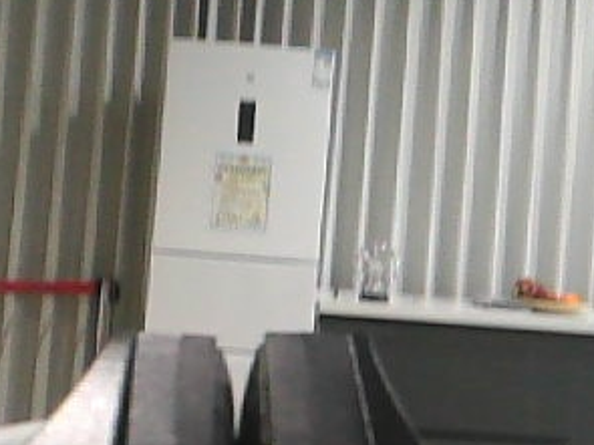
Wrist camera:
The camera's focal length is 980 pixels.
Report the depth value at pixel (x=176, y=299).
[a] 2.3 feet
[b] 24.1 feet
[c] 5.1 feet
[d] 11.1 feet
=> [d] 11.1 feet
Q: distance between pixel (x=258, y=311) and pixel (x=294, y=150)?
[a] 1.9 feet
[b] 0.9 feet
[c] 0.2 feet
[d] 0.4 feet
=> [a] 1.9 feet
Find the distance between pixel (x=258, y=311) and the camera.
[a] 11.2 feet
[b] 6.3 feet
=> [a] 11.2 feet
